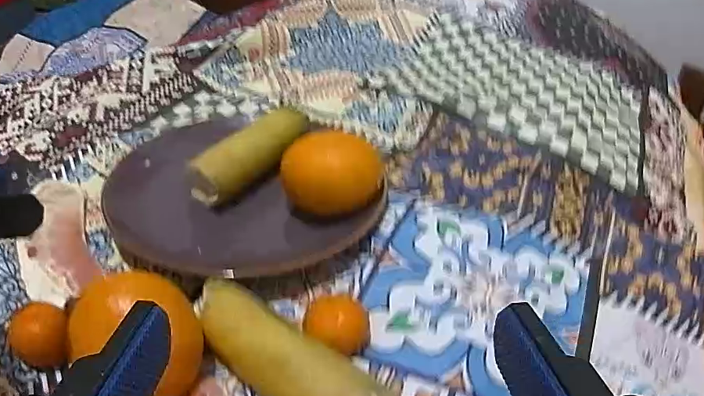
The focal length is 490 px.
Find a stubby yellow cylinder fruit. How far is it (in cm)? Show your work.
Position in the image: (248, 156)
Edge pixels: (233, 132), (265, 179)
Size in pixels = √((265 - 233)² + (179 - 132)²) = 57 px
Actual size ≈ 4.0 cm
Depth = focal length · actual size / size in pixels = 490 · 4.0 / 57 = 34.4 cm
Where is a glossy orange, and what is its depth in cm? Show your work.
Position in the image: (332, 171)
Edge pixels: (278, 174), (385, 174)
Size in pixels = 385 - 278 = 107 px
Actual size ≈ 6.6 cm
Depth = focal length · actual size / size in pixels = 490 · 6.6 / 107 = 30.2 cm
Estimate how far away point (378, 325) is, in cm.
24.8
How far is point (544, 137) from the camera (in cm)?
38.0
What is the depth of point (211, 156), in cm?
31.1
